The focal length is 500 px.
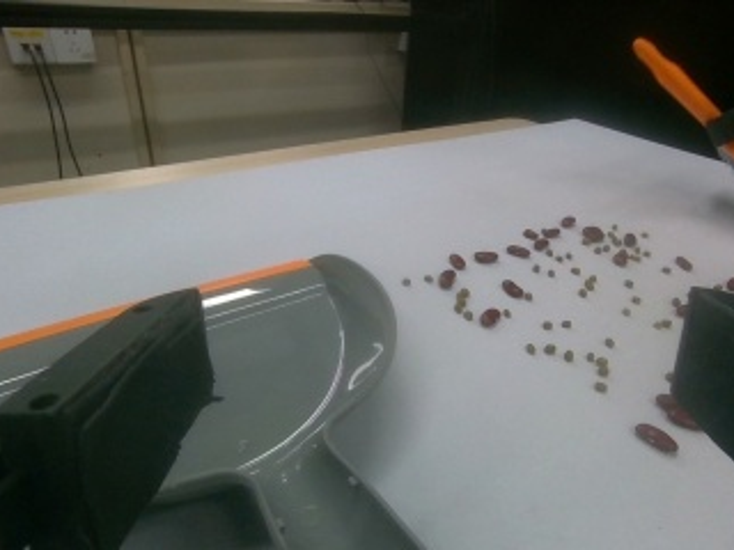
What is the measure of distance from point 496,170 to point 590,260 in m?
0.175

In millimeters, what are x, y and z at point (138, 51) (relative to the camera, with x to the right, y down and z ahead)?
(-580, -571, 1286)

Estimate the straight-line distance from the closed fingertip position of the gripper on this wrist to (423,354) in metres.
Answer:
0.134

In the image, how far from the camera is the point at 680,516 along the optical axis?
17.0cm

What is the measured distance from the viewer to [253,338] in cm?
24.2

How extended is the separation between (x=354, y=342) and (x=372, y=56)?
160.1 cm

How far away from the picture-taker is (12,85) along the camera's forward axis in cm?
116.6

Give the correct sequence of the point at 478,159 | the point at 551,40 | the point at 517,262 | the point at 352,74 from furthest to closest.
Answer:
the point at 352,74 → the point at 551,40 → the point at 478,159 → the point at 517,262

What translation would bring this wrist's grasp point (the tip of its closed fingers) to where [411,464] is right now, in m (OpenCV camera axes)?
(0.001, 0.065, 0.075)

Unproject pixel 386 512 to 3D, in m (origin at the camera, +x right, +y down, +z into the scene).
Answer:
(0.005, 0.063, 0.132)

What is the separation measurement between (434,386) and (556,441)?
0.181 ft

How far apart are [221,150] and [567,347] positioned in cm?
145.6

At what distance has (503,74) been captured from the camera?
1350 millimetres

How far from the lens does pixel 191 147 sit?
148.1cm

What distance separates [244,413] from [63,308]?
0.126m

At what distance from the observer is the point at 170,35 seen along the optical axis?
51.79 inches

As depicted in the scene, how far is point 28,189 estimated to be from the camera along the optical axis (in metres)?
0.434

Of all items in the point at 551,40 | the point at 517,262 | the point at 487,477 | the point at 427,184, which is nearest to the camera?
the point at 487,477

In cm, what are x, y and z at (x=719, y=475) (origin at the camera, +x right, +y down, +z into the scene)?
(13.7, 7.8, 18.6)

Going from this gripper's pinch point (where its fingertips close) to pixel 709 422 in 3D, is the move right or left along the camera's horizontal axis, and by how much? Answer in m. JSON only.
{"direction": "right", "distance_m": 0.042}

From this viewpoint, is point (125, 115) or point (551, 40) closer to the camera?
point (551, 40)

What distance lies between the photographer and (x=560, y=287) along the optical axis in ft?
0.983

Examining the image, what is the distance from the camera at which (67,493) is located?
59 millimetres

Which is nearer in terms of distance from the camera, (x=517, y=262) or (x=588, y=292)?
(x=588, y=292)

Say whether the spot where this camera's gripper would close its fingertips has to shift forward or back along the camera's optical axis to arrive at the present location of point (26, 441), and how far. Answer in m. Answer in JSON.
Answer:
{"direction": "back", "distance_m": 0.055}

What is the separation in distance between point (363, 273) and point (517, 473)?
0.118 metres

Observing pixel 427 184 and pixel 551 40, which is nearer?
pixel 427 184
